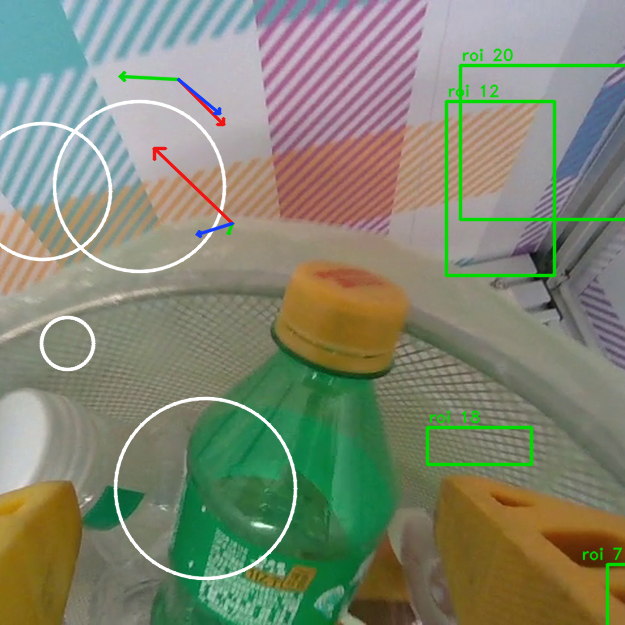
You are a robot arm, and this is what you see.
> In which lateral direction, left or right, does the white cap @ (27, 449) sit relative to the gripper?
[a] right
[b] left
b
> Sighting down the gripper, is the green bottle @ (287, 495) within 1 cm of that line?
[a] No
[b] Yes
a
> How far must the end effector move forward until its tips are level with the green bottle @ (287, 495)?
2.4 cm
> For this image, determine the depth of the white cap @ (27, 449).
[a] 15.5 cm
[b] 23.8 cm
a
